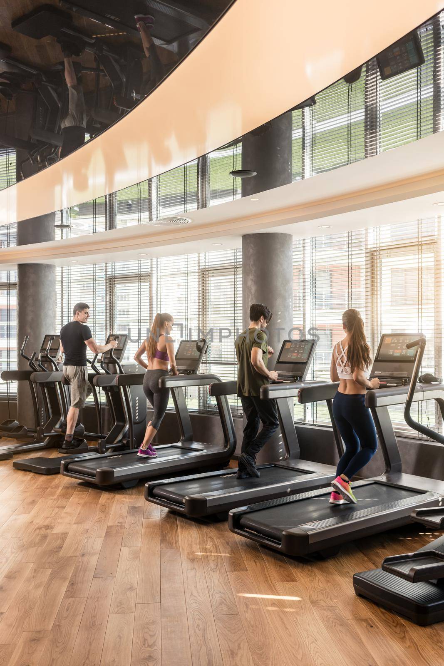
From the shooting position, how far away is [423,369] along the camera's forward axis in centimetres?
529

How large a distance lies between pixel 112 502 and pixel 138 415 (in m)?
1.76

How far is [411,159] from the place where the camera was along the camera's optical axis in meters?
4.03

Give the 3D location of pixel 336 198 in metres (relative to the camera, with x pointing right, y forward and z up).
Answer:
(1.05, 5.12, 1.24)

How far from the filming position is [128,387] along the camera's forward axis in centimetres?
650

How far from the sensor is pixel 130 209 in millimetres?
5672

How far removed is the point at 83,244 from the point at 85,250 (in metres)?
0.08

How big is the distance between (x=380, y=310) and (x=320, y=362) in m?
0.97

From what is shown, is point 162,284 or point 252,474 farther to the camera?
point 162,284

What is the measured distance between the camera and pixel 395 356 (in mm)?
4516

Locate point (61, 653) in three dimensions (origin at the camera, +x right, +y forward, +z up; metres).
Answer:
(-0.72, 2.51, -1.44)

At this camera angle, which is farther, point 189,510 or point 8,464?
point 8,464

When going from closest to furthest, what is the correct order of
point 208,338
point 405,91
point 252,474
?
point 405,91
point 252,474
point 208,338

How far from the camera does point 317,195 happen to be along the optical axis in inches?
199

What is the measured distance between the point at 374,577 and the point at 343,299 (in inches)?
139

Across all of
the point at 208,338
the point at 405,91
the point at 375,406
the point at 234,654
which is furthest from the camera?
the point at 208,338

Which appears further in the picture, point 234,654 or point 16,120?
point 234,654

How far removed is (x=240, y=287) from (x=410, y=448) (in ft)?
9.90

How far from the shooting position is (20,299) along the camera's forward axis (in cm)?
830

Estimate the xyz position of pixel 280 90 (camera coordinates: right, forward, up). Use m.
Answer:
(0.25, 2.40, 1.05)

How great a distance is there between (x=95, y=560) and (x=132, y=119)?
2711mm

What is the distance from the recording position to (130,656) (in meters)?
2.48

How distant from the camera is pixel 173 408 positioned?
25.4 ft
